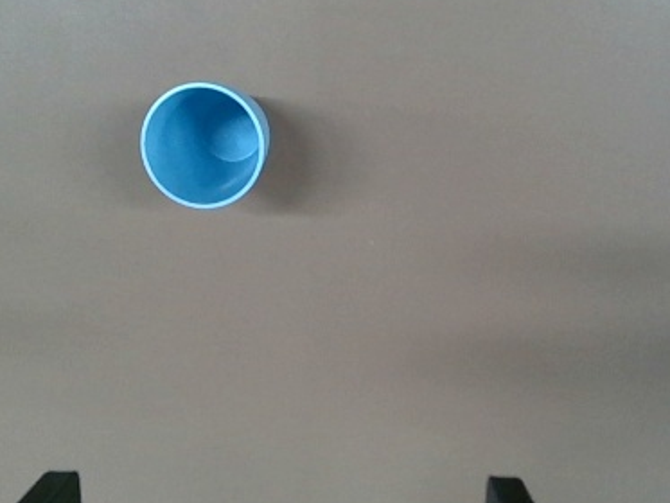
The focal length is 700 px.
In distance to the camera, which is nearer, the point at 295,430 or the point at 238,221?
the point at 238,221

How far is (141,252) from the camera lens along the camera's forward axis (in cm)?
56.4

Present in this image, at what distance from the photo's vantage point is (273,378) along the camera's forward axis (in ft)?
1.939

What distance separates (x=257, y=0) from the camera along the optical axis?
50.8 centimetres

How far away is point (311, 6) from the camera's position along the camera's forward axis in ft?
1.666

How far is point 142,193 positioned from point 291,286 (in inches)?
5.52

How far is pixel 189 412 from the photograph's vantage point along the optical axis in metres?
0.602

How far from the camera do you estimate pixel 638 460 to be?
1.976 ft

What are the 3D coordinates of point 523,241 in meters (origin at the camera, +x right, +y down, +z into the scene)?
(0.150, -0.008, 0.552)

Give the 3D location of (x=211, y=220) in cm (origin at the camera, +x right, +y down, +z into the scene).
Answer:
(-9.9, -2.5, 55.5)

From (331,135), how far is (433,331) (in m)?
0.181

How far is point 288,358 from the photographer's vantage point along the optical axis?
0.585 m

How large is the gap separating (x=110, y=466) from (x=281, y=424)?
15.9 centimetres

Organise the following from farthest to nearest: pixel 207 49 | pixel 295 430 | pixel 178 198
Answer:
pixel 295 430
pixel 207 49
pixel 178 198

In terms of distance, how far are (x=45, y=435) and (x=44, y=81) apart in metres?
0.306

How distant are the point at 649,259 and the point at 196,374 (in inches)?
15.08

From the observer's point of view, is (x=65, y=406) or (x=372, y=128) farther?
(x=65, y=406)

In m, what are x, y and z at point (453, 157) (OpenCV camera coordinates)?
(0.091, -0.073, 0.535)

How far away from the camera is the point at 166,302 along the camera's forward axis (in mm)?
575

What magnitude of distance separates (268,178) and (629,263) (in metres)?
0.295

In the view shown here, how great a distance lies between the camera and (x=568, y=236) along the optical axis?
550 millimetres

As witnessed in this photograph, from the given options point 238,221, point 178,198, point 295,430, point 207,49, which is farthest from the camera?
point 295,430

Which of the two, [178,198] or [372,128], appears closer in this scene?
[178,198]
